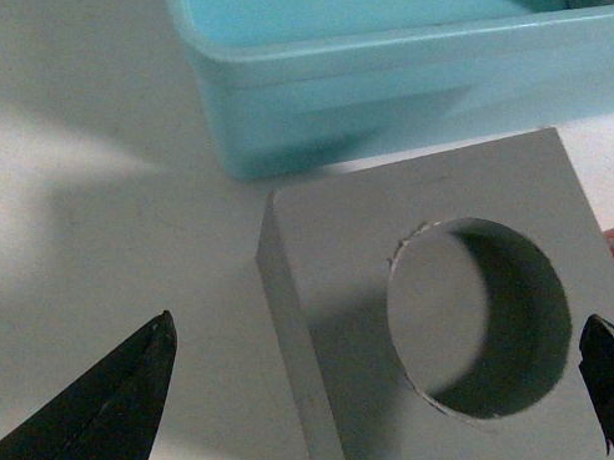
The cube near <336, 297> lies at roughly 12 cm from the camera.
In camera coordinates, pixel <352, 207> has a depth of 13 cm.
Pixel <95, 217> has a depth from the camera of 20 cm.
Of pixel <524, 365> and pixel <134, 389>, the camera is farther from pixel <524, 365>.
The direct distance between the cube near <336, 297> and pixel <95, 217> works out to 12 cm.
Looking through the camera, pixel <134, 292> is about 19 cm away.
